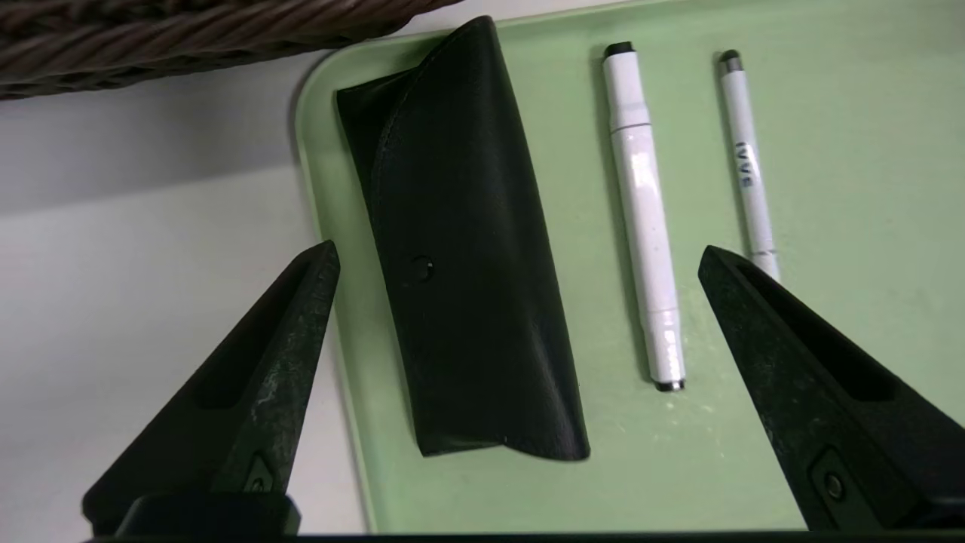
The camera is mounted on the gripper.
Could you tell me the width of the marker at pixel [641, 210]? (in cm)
1.7 cm.
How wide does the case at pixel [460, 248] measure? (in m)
0.065 m.
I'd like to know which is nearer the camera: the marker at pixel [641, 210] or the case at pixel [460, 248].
The case.
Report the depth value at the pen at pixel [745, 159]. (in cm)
21.7 cm.
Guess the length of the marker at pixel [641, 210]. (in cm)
15.2 cm.
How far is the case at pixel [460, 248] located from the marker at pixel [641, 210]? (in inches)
3.3 in.
